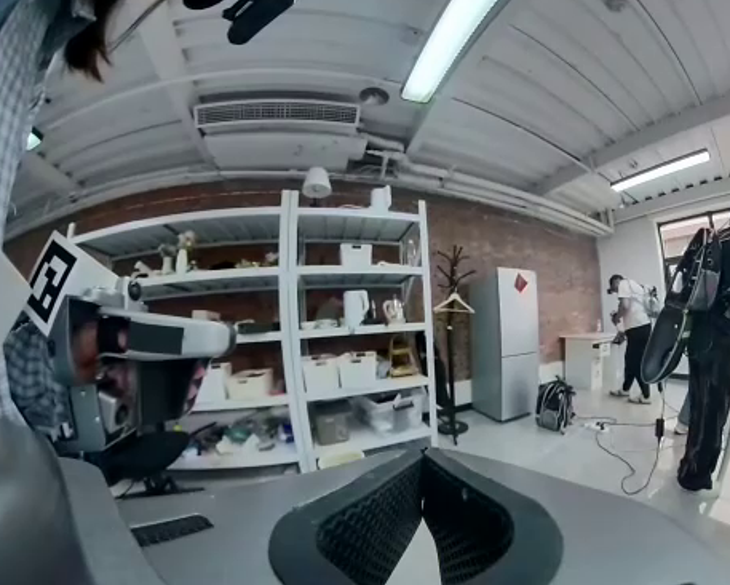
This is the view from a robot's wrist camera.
- Please tell me whether the spot at pixel 224,401 or the spot at pixel 232,222 is farther from the camera.
A) the spot at pixel 224,401
B) the spot at pixel 232,222
- B
- Depth to the spot at pixel 275,374, please.
A) 3.66 m
B) 6.43 m
C) 2.08 m
- C
- I'm checking: the spot at pixel 580,338 further than 1 m from the camera?
A) Yes
B) No
- A
- Guess how far the spot at pixel 409,354 is from the lens.
A) 1.88 m
B) 3.77 m
- A
- Find the depth of the spot at pixel 280,159.
A) 1.08 m
B) 2.18 m
- B
